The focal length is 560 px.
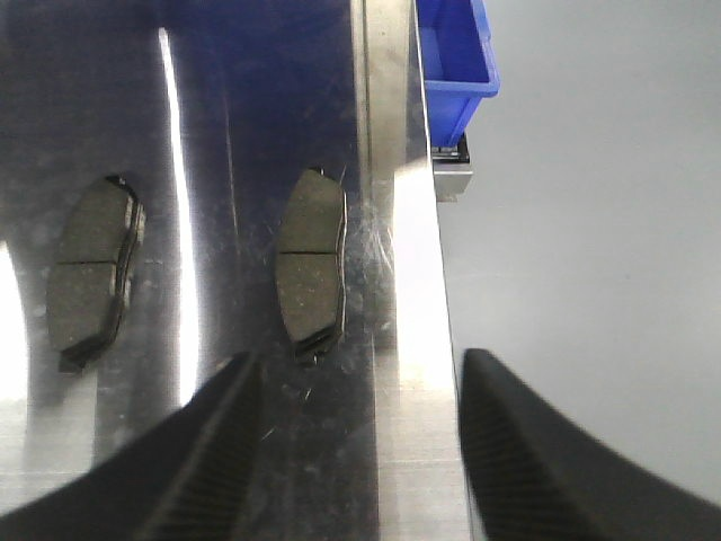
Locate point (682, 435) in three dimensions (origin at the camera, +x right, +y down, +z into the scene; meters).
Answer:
(0.573, 0.324, 1.013)

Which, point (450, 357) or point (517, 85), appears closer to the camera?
point (450, 357)

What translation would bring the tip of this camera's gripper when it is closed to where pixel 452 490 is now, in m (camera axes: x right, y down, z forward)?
(0.040, 0.075, 0.131)

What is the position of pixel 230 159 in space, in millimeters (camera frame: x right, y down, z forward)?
(-78, -56, 331)

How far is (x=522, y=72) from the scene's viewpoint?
137.2 centimetres

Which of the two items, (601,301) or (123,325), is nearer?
(123,325)

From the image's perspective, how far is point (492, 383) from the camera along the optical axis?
0.10 meters

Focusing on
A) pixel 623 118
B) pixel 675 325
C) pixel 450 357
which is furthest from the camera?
pixel 623 118

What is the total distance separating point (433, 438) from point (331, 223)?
0.12m

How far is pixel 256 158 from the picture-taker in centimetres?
33.1

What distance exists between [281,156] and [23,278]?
0.15 metres

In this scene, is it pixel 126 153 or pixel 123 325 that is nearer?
pixel 123 325

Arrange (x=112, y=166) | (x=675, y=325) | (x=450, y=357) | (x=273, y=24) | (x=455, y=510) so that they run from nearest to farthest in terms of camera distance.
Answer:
1. (x=455, y=510)
2. (x=450, y=357)
3. (x=112, y=166)
4. (x=273, y=24)
5. (x=675, y=325)

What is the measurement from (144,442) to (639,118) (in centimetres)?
145.3

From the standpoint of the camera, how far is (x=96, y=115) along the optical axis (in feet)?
1.14

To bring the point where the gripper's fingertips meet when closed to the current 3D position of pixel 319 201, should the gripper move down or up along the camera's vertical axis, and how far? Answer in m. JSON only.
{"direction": "up", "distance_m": 0.059}

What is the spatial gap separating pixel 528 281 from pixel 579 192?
0.814 feet

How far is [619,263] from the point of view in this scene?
45.05 inches

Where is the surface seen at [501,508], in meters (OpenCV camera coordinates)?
(0.023, 0.043, 0.095)

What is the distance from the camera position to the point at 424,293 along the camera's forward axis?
0.948 feet

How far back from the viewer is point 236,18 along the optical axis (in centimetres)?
38.1

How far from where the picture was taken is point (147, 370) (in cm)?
27.8

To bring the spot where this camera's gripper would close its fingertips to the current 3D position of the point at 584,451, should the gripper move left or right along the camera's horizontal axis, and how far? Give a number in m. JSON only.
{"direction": "right", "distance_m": 0.032}

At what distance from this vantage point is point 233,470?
0.10m

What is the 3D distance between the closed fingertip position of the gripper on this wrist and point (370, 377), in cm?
15.4

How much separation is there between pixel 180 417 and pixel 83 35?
371 millimetres

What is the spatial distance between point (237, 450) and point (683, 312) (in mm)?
1204
